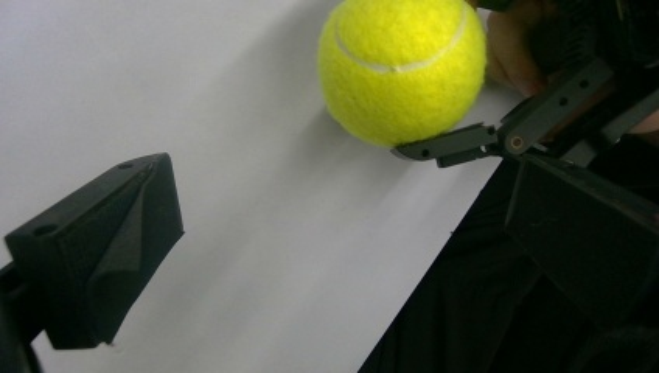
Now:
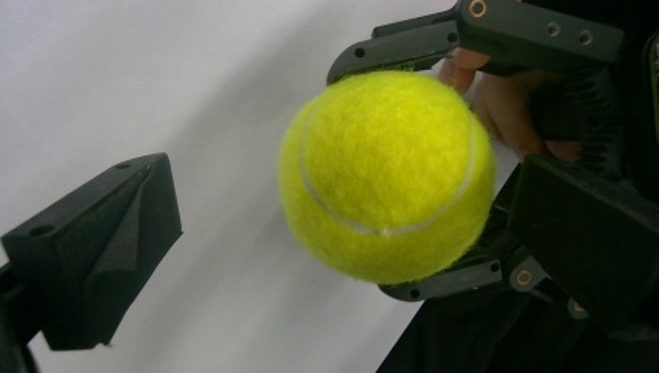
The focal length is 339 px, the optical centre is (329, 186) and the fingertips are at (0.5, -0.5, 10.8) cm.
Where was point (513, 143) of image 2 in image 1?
[516, 77]
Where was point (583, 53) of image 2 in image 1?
out of view
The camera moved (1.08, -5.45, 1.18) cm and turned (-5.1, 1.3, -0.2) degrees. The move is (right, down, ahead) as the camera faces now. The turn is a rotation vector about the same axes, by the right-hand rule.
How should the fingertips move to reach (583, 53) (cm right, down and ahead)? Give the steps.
Match in image 1: out of view, so can't triangulate
Depth by eye: about 10.5 cm
Right of the camera: about 8.0 cm
Down from the camera: about -4.2 cm
Offset = (right, down, depth) - fingertips = (8.0, -4.2, 10.5) - (0.5, -0.5, 10.8) = (7.5, -3.7, -0.3) cm
Is that point where the fingertips would close? no
